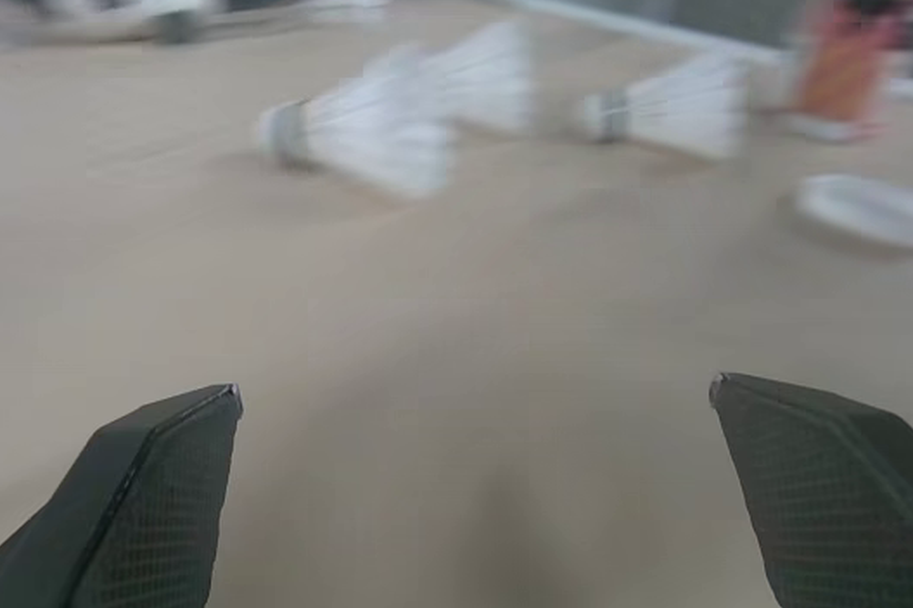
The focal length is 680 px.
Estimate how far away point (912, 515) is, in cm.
6.2
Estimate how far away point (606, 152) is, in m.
0.382
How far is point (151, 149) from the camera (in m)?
0.354
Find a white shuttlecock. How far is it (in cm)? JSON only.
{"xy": [374, 130], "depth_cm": 28.5}
